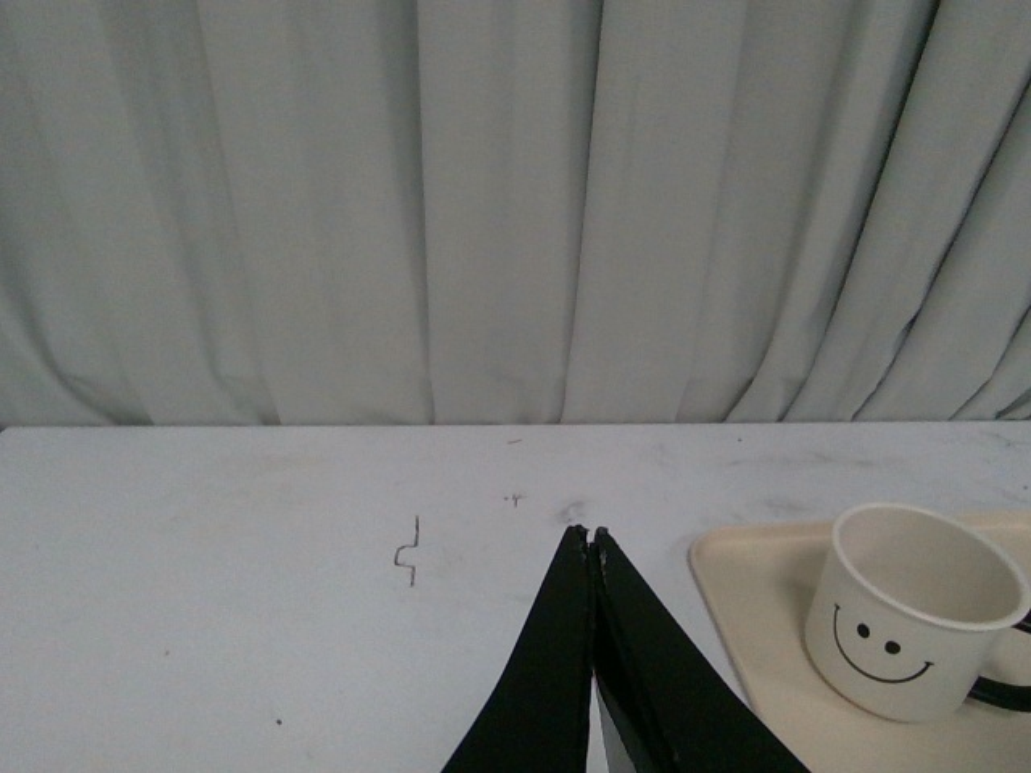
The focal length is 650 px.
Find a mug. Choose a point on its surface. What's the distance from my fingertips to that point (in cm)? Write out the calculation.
Where the fingertips would meet: pixel (572, 531), depth ≈ 10.2 cm
Mug: pixel (914, 636), depth ≈ 31.1 cm
Forward = object depth - fingertip depth = 31.1 - 10.2 = 20.9 cm
Right of the fingertips ≈ 18.6 cm
Down from the fingertips ≈ 9.6 cm
Total distance = √(forward² + right² + down²) = √(20.9² + 18.6² + 9.6²) = 29.6 cm
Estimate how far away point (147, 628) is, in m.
0.400
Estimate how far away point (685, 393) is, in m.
0.597
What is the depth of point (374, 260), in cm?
49.7
